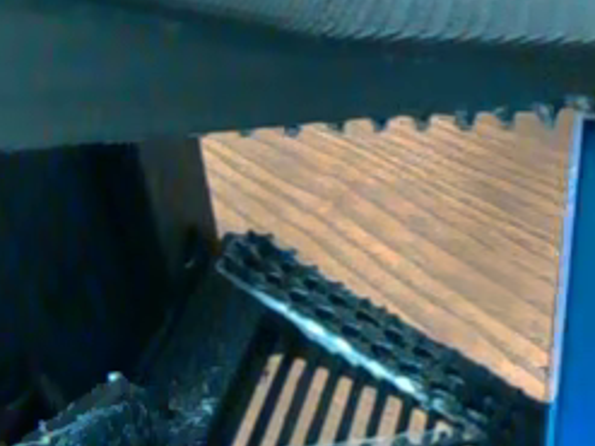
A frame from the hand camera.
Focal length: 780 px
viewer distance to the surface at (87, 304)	12.9cm
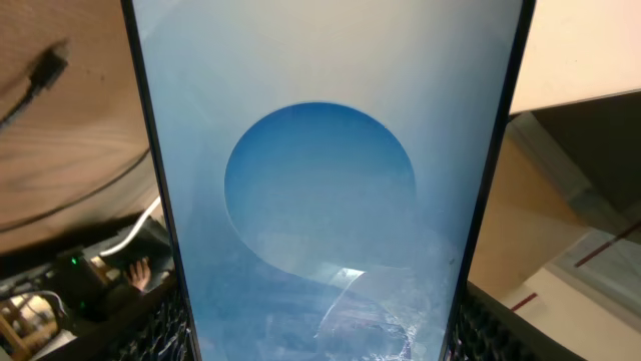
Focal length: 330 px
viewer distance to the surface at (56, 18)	19.1cm
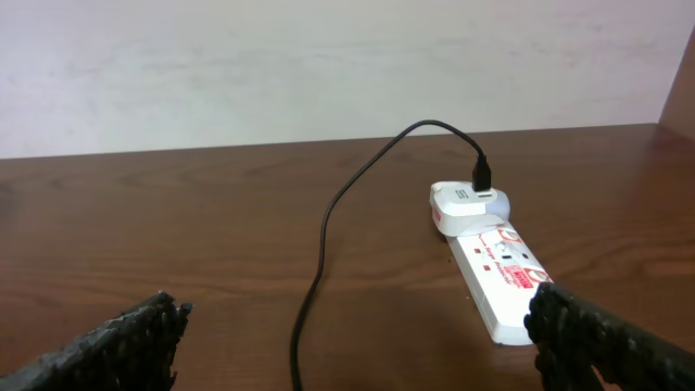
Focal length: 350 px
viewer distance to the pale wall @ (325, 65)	55.2cm
